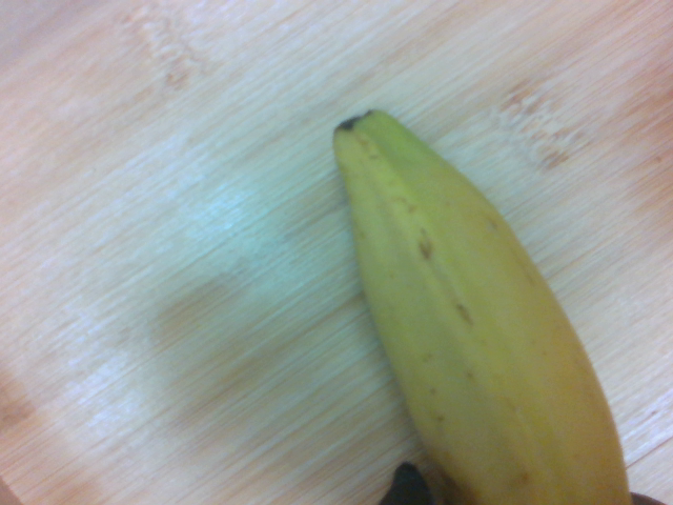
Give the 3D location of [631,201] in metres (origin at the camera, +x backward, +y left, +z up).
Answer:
(-0.146, -0.066, 0.010)

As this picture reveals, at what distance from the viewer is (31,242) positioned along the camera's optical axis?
14.0 cm

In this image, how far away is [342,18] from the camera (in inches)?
5.52

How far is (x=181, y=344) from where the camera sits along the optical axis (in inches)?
5.65

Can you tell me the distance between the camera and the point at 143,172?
0.141 m

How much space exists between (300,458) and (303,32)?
0.095 m

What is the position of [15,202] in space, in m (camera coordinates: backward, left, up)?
(-0.139, 0.070, 0.009)

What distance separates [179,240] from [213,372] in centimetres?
3.1

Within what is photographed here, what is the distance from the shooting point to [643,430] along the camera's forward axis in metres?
0.149

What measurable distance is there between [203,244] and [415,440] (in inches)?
2.57

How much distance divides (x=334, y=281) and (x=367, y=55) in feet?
0.166

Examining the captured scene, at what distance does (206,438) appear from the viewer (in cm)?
14.5

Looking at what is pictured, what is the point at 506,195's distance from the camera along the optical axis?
5.65 inches

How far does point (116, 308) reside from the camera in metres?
0.142

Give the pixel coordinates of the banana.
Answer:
[472, 326]
